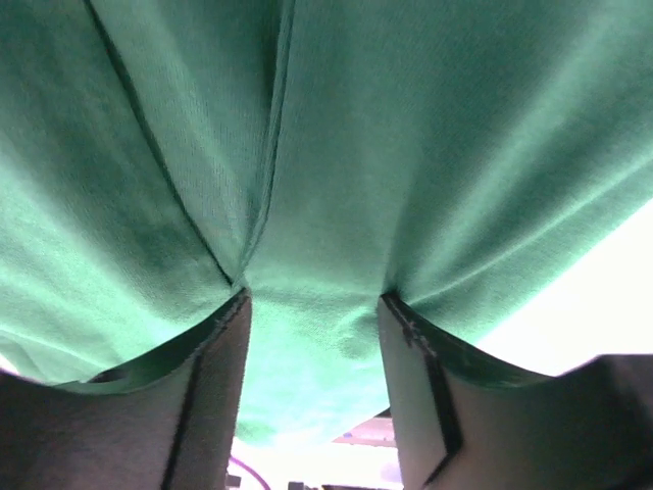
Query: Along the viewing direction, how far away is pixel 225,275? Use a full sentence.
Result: From the lens, pixel 225,275 is about 15 cm away.
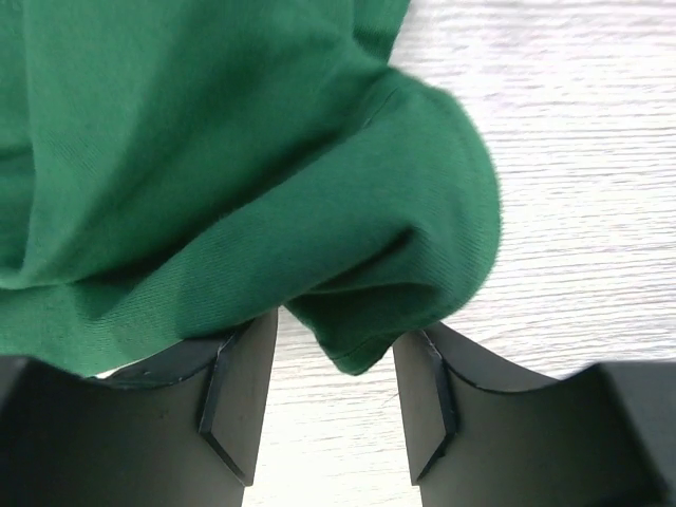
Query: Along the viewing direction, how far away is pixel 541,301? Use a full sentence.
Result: From the lens, pixel 541,301 is about 17 cm away.
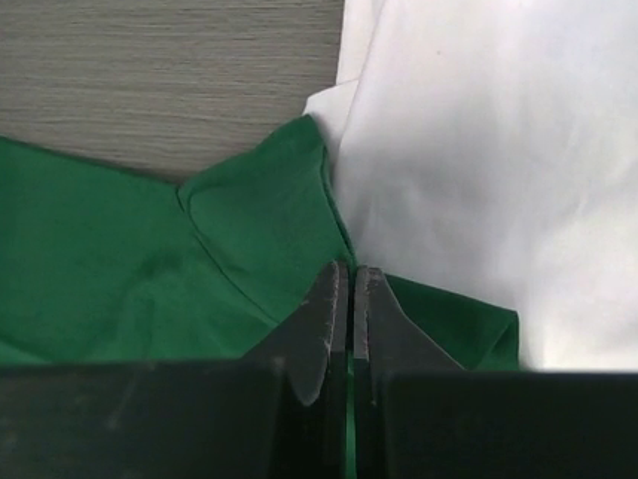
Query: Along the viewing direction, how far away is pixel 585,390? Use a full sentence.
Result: From the lens, pixel 585,390 is about 3 cm away.
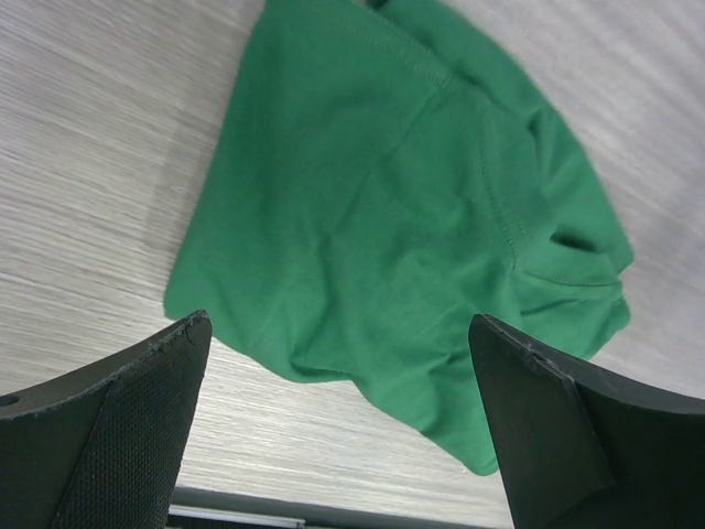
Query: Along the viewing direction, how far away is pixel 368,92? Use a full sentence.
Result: From the lens, pixel 368,92 is about 18 cm away.
